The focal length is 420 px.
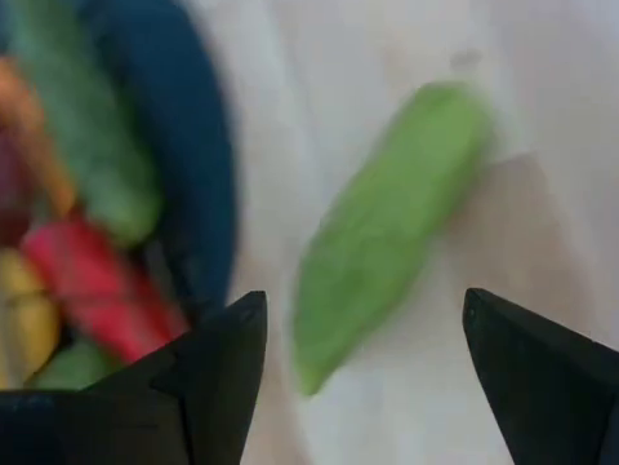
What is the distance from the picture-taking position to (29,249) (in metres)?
0.194

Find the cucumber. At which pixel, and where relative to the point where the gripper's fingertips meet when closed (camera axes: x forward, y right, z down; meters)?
[381, 246], offset (0.042, 0.011, -0.015)

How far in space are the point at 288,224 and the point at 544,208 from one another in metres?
0.116

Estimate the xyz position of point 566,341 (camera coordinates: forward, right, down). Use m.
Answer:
(0.072, 0.046, 0.019)

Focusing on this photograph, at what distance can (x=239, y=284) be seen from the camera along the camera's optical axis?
0.709 ft

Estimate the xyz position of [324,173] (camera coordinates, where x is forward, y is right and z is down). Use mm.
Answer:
(204, 7, -29)

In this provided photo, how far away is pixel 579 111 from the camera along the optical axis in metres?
0.167

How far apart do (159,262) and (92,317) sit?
41 millimetres

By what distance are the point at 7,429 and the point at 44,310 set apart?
0.593ft

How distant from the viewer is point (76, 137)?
0.686ft

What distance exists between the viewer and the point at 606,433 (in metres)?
0.056

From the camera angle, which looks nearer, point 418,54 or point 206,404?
point 206,404

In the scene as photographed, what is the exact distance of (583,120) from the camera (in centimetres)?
16.6

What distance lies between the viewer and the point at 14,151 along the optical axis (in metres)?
0.215

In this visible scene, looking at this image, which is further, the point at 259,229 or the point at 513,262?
the point at 259,229

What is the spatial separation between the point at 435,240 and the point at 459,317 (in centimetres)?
3.4

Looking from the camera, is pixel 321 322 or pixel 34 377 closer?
pixel 321 322

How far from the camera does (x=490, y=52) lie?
0.181 metres
